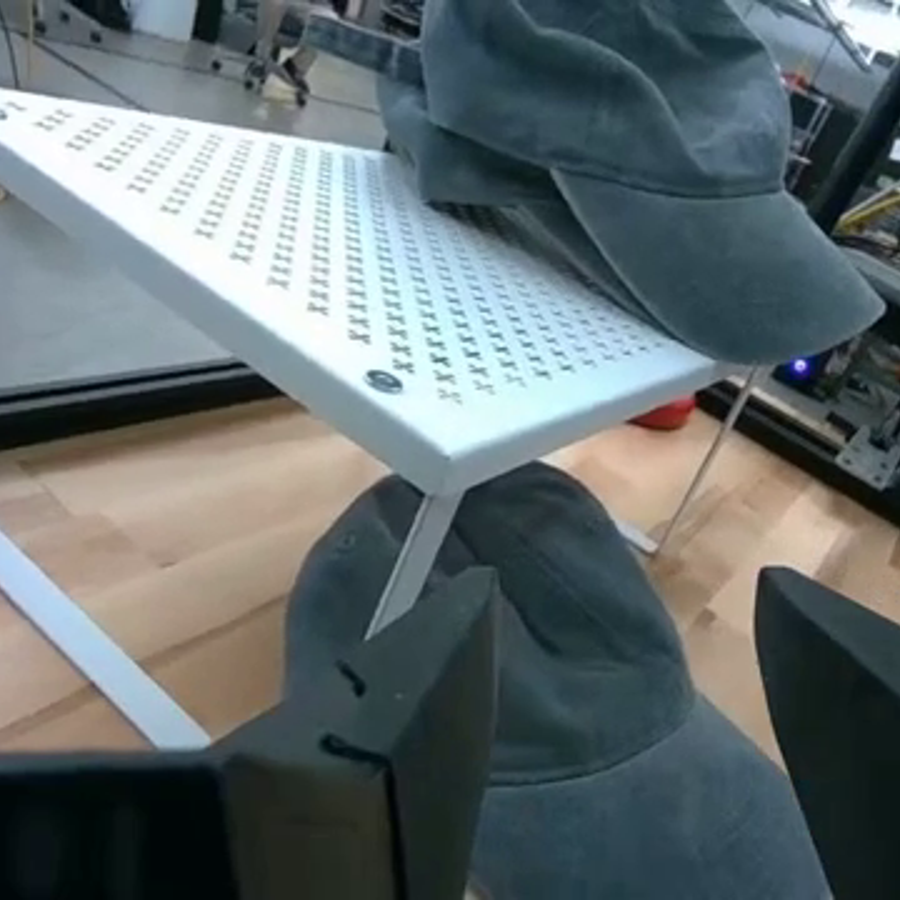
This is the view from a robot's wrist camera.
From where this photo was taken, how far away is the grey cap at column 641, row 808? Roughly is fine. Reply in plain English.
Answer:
The grey cap at column 641, row 808 has a depth from the camera of 26 centimeters.
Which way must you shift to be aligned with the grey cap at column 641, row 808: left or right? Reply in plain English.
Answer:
Relative to the end effector, the grey cap at column 641, row 808 falls on the right.
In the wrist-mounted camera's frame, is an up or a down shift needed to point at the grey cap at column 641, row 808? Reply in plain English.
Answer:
Aiming the end effector at the grey cap at column 641, row 808 requires, in the camera image, a move down.
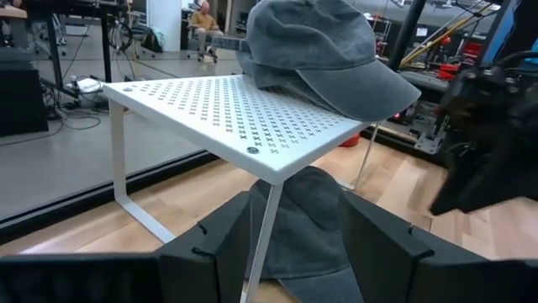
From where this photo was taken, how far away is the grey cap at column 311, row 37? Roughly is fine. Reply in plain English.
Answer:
The grey cap at column 311, row 37 has a depth from the camera of 29 centimeters.
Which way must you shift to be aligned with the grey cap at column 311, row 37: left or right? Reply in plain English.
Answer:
Relative to the end effector, the grey cap at column 311, row 37 falls on the right.
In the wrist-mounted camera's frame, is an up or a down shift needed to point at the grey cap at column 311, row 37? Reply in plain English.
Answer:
Aiming the end effector at the grey cap at column 311, row 37 requires, in the camera image, a move up.
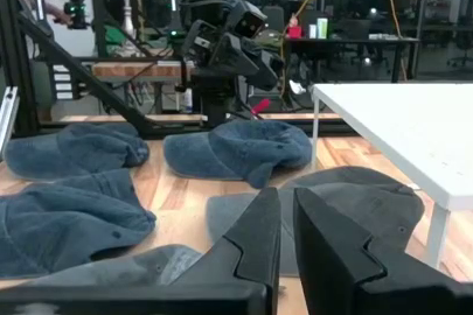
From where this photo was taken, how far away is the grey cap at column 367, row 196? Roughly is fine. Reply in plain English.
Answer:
The grey cap at column 367, row 196 has a depth from the camera of 40 centimeters.
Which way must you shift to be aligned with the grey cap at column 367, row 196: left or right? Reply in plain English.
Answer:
Relative to the end effector, the grey cap at column 367, row 196 falls on the right.
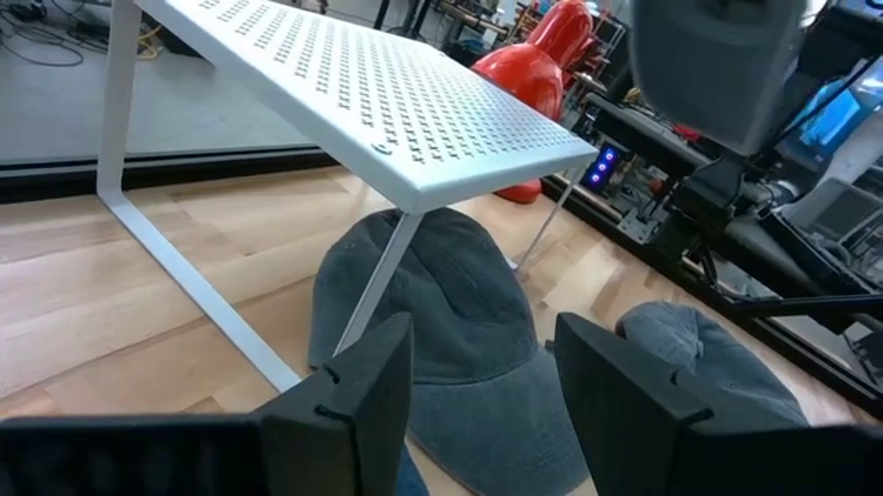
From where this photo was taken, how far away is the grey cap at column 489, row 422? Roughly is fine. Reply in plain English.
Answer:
The grey cap at column 489, row 422 has a depth from the camera of 25 centimeters.
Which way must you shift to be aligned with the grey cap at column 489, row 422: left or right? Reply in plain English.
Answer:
Relative to the end effector, the grey cap at column 489, row 422 falls on the right.
